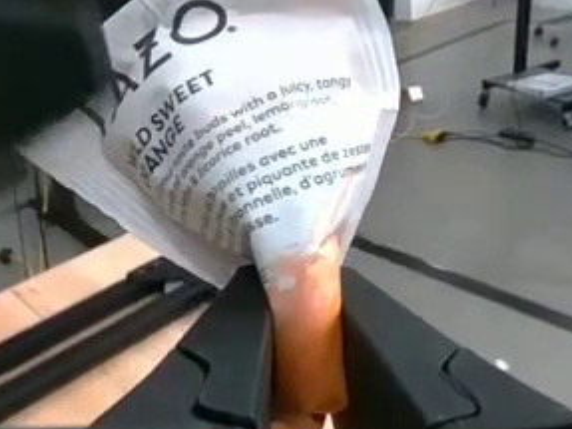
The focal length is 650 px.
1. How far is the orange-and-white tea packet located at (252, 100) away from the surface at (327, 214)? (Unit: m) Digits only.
0.021
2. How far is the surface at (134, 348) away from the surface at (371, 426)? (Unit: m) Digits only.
0.524
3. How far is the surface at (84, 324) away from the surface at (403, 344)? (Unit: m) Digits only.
0.555
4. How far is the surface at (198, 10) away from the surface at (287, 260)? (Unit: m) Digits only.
0.043
